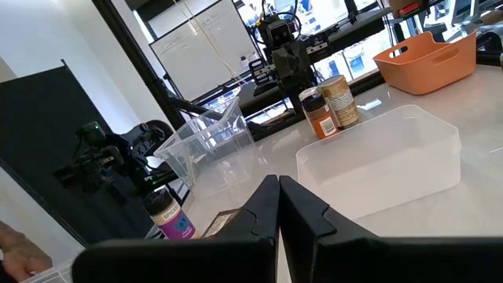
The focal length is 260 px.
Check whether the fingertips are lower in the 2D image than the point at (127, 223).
No.
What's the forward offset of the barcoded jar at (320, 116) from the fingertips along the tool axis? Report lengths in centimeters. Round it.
40 cm.
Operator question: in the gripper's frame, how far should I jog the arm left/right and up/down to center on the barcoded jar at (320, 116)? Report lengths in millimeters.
115 mm right; 76 mm down.
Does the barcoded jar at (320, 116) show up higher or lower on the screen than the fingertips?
Higher.
